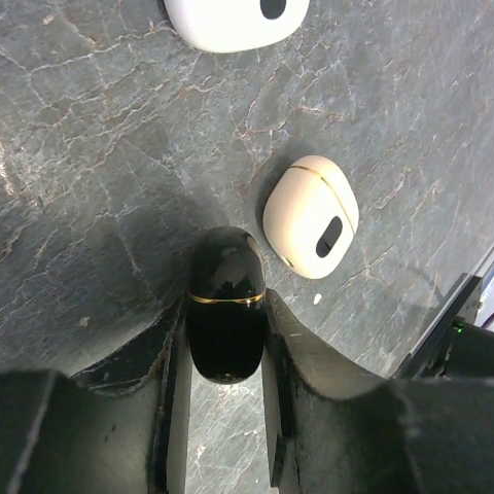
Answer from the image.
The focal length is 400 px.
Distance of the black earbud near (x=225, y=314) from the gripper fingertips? 4 centimetres
